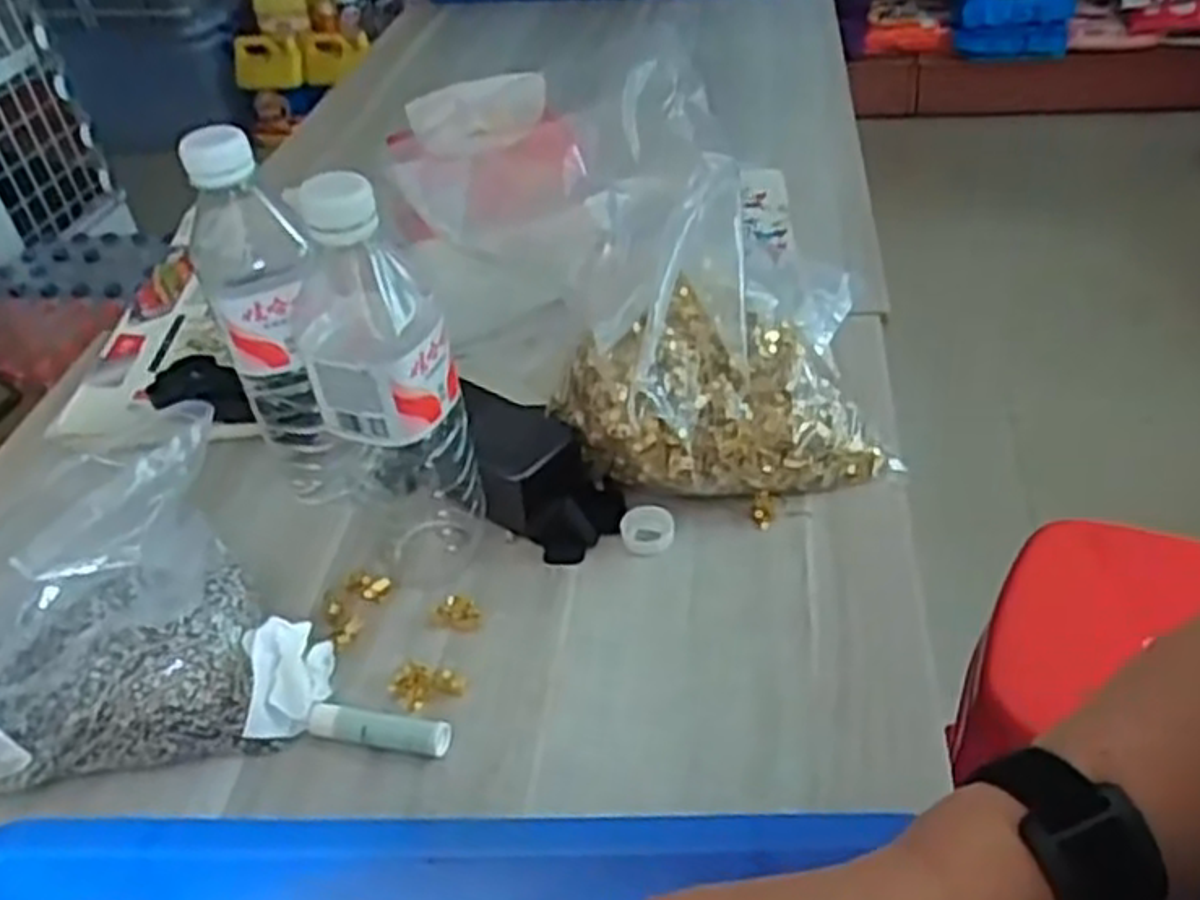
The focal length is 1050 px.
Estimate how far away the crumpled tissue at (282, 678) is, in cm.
50.9
